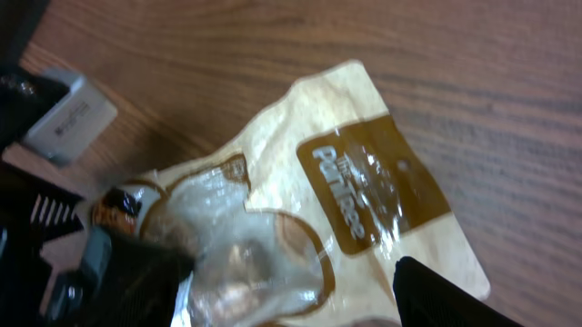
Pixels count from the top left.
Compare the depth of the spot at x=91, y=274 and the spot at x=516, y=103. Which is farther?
spot at x=516, y=103
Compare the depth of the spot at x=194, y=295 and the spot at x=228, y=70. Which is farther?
spot at x=228, y=70
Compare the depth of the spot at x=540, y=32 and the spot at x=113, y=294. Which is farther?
spot at x=540, y=32
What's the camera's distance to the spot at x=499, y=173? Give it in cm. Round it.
16
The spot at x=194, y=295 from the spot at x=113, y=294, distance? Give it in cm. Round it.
14
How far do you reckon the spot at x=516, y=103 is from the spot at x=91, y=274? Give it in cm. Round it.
23
